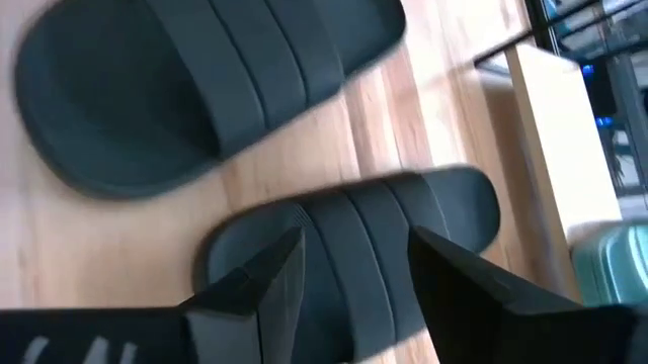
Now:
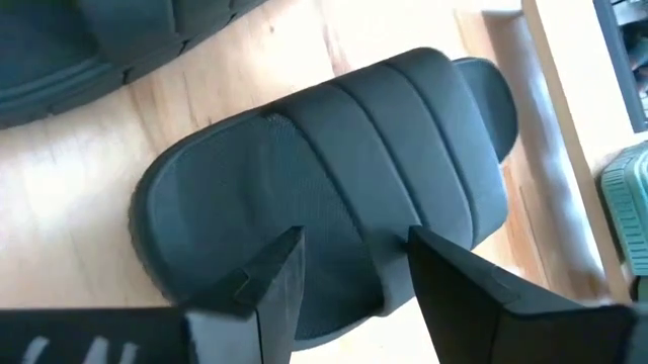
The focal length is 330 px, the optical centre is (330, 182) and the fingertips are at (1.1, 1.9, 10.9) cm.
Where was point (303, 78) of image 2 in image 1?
[334, 165]
